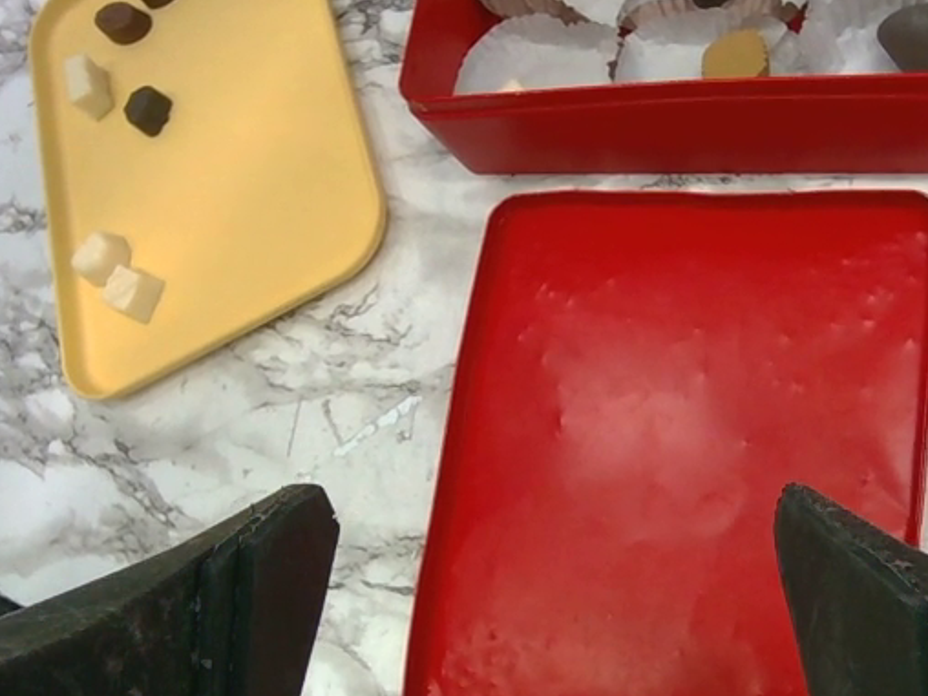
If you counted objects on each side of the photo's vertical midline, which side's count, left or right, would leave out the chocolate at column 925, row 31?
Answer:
left
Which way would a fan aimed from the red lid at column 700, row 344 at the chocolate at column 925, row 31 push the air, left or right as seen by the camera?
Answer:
right
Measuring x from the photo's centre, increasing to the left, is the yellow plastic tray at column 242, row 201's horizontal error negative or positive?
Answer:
positive
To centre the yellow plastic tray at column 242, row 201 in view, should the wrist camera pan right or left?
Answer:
left
